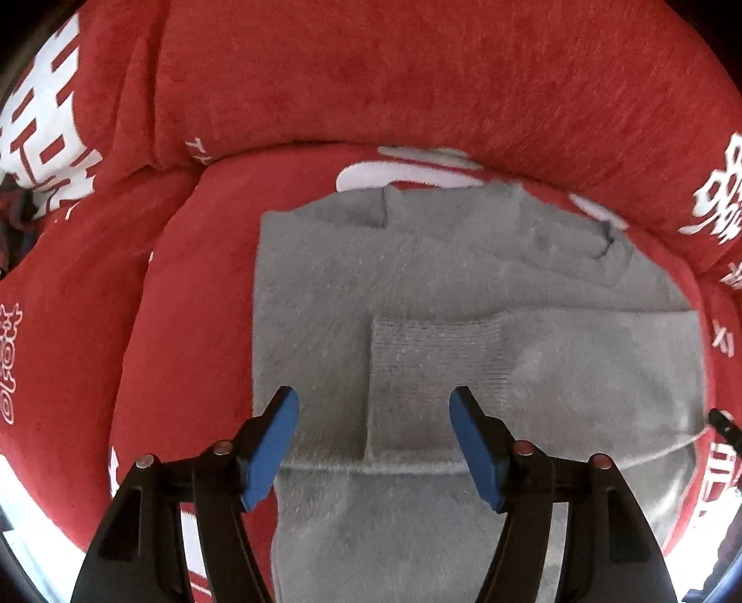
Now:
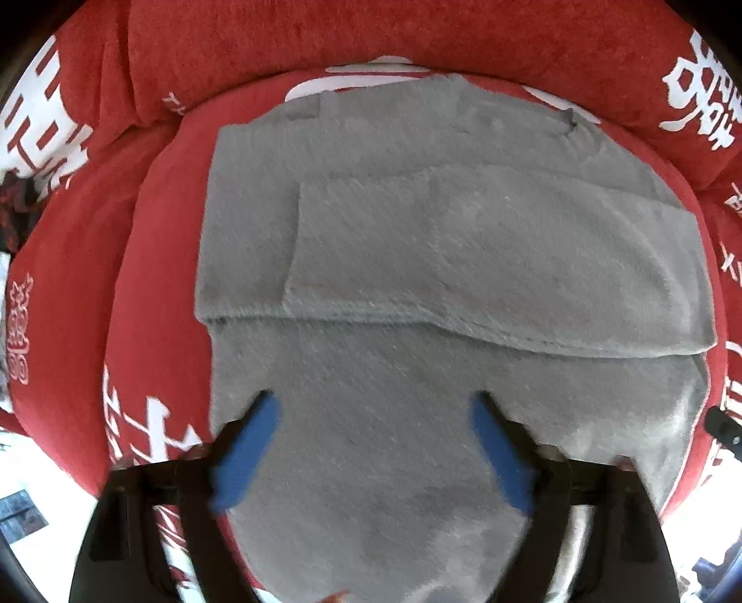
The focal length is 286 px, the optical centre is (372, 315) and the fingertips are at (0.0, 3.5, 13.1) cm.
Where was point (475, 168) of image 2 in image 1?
[538, 313]
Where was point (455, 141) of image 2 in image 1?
[519, 273]
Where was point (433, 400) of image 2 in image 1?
[491, 529]
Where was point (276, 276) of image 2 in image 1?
[351, 426]
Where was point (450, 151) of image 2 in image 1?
[515, 287]
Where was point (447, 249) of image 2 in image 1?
[512, 403]
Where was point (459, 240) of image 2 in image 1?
[522, 392]
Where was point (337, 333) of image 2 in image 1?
[414, 483]
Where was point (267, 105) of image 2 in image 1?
[317, 187]
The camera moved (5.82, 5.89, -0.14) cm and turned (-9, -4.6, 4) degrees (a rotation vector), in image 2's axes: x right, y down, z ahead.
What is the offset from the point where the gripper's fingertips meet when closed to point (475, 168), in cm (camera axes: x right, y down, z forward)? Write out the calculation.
In image 1: (538, 313)
Lens distortion: too large to triangulate
Depth ≈ 16.2 cm
Right of the camera ≈ 6.8 cm
Down from the camera ≈ -9.7 cm
From the fingertips = (right, down, depth) - fingertips = (6.8, -9.7, 16.2) - (0.0, 3.5, 13.1) = (6.8, -13.2, 3.1) cm
Would the fingertips close on that exact spot? no
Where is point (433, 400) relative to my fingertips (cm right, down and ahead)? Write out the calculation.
In image 1: (491, 529)
Lens distortion: too large to triangulate
Depth ≈ 14.1 cm
Right of the camera ≈ 3.2 cm
Down from the camera ≈ 4.4 cm
From the fingertips = (right, down, depth) - fingertips = (3.2, 4.4, 14.1) - (0.0, 3.5, 13.1) = (3.2, 0.9, 1.0) cm
Would the fingertips close on that exact spot? maybe
